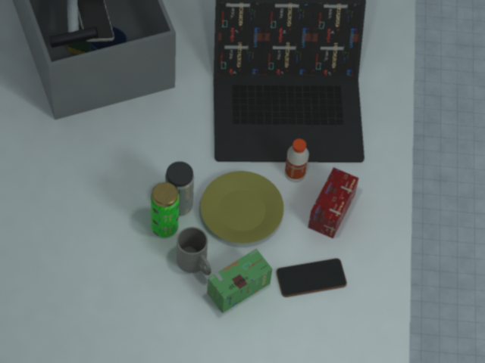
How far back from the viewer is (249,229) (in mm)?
3269

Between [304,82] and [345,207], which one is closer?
[345,207]

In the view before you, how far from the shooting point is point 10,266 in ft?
10.49

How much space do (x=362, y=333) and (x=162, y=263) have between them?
472 mm

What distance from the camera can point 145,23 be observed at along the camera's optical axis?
355.2 cm

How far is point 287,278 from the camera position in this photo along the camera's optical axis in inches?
126.18

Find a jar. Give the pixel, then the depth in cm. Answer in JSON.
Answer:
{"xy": [164, 209], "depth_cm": 313.7}

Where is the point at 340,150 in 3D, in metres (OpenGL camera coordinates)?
(0.231, 0.074, -3.381)

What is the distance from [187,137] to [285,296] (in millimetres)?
472

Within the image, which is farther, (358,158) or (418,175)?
(418,175)

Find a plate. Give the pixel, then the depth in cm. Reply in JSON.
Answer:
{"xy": [242, 206], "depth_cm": 329.8}

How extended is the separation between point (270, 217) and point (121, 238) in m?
0.34

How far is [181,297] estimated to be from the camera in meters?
3.18

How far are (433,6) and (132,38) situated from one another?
5.235 feet

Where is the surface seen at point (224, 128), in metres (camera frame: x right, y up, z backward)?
(-0.042, 0.126, -3.396)

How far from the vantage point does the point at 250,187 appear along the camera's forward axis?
332.2 centimetres

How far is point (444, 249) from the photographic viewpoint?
4.34 meters

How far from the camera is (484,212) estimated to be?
4419 mm

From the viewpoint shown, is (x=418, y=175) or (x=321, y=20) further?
(x=418, y=175)
